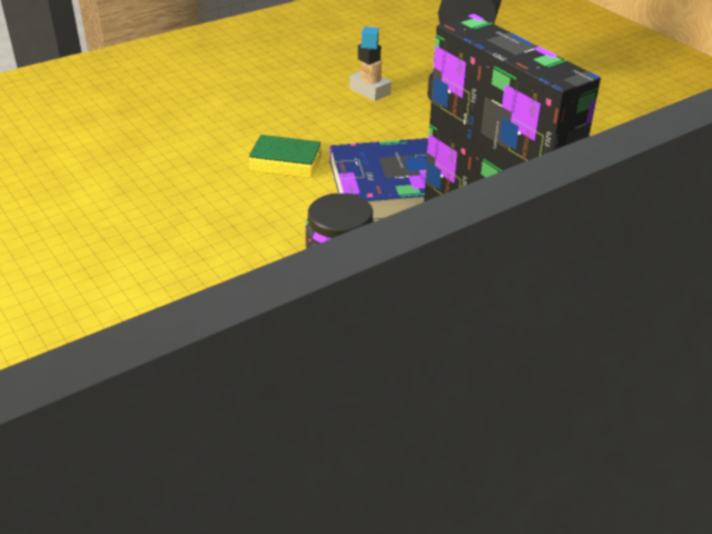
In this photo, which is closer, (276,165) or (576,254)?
(576,254)

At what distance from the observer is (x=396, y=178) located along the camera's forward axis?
1.211 meters

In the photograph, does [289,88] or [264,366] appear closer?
[264,366]

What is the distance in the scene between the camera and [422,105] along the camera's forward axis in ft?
4.727

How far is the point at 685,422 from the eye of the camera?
54.0 cm

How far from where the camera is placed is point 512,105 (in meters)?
0.933

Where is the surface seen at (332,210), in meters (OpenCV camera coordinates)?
(-0.027, -0.064, 1.004)

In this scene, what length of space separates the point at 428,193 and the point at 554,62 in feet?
0.853

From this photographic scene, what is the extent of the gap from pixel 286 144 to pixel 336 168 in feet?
0.330

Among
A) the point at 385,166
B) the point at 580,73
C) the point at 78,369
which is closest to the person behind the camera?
the point at 78,369

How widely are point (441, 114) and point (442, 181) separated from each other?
0.089 m

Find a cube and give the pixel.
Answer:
(369, 37)

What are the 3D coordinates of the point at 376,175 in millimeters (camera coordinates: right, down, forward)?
(28, -126, 1217)

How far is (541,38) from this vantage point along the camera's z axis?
1.651m

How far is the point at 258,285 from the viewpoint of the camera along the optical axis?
280mm

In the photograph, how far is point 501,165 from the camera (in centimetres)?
98.3

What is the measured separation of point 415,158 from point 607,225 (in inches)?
35.50

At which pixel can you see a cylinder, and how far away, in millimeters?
(372, 72), 1433 millimeters

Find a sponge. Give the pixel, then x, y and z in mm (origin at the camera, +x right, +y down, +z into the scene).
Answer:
(285,156), at (-100, -157, 1258)

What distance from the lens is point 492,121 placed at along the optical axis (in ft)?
3.178
